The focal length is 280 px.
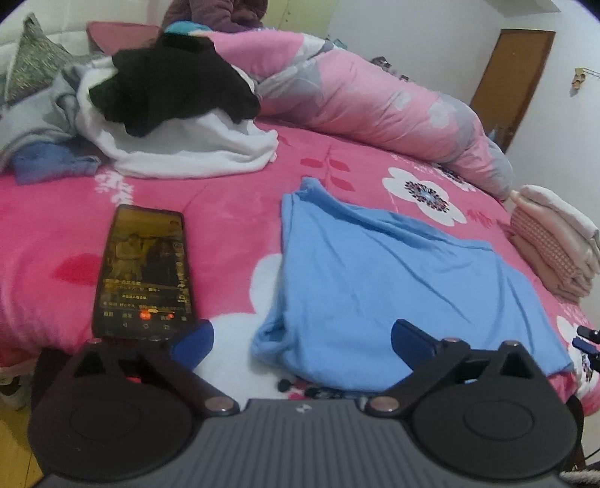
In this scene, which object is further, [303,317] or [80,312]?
[303,317]

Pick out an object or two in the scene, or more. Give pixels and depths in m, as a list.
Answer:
- blue shirt [394, 278]: 0.300 m
- pink bed [233, 210]: 0.314 m
- phone [144, 270]: 0.194 m

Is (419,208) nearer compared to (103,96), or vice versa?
(103,96)

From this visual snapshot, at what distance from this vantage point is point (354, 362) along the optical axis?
0.680 feet

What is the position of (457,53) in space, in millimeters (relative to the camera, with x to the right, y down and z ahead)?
(1544, -2014, 1898)

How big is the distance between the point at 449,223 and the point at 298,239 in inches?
16.29

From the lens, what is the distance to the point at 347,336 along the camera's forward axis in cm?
21.9

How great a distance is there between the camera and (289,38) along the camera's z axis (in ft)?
1.815

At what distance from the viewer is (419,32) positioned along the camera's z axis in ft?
6.027

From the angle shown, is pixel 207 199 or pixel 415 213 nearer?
pixel 207 199

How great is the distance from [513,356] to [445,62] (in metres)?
3.047

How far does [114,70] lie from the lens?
0.269m

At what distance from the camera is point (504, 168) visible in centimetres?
93.5

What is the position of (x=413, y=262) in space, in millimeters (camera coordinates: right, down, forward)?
(141, 6, 335)

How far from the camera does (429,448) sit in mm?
44

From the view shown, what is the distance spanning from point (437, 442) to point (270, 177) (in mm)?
416

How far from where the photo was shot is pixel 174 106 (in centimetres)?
31.3

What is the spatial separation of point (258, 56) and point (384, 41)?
2.253 metres
